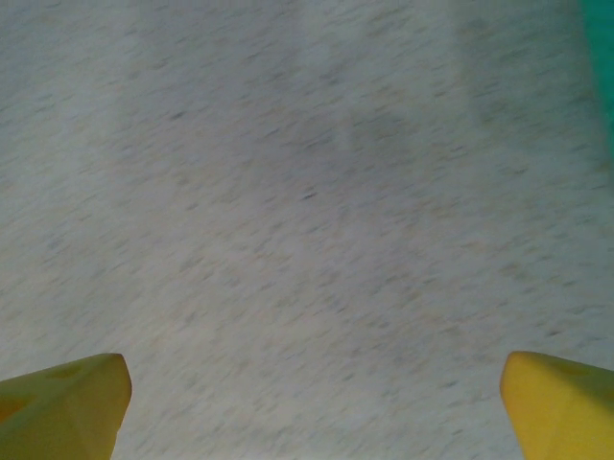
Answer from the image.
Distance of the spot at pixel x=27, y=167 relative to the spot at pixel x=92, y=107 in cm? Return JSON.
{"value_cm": 6.4}
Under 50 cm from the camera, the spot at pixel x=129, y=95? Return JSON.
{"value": true}
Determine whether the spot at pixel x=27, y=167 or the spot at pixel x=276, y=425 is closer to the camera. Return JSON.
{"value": "spot at pixel x=276, y=425"}
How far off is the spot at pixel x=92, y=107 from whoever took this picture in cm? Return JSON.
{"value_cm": 25.4}
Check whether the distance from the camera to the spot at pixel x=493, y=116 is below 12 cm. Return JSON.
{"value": false}
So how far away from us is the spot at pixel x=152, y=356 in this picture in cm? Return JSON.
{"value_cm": 22.7}
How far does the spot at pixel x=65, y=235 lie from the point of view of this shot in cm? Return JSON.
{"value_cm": 24.8}
